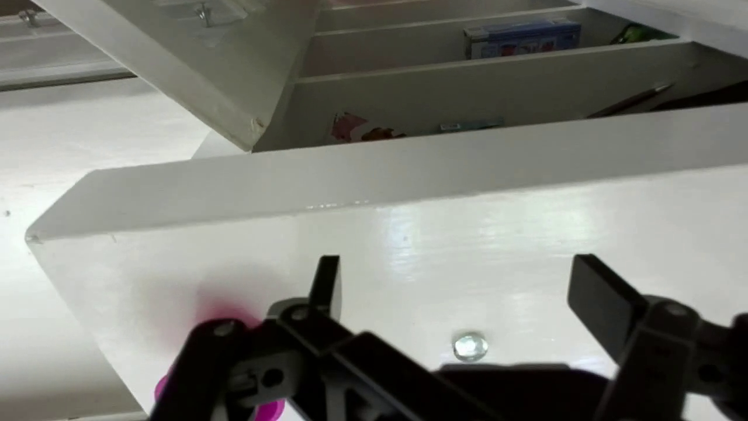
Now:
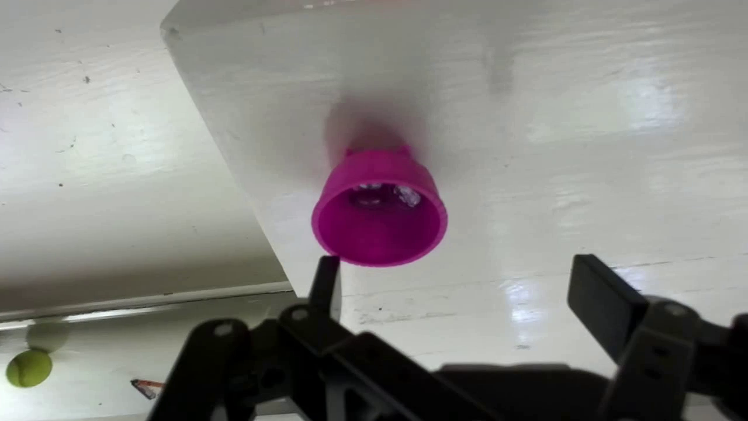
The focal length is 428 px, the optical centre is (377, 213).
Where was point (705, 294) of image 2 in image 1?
out of view
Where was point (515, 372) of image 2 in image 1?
on the gripper
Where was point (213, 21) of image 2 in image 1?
[72, 231]
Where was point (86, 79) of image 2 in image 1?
[7, 213]
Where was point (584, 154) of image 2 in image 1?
[417, 329]
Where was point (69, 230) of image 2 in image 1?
out of view
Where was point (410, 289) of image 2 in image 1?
out of view
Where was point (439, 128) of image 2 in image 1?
hidden
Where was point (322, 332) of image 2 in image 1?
on the gripper
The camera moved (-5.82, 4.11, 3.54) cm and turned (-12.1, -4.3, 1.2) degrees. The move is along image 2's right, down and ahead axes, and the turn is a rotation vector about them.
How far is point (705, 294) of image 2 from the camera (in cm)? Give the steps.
In image 1: out of view, so can't triangulate
Estimated depth ≈ 29.6 cm
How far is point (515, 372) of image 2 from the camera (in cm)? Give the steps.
In image 1: it moves with the camera, so can't triangulate
Estimated depth ≈ 9.5 cm
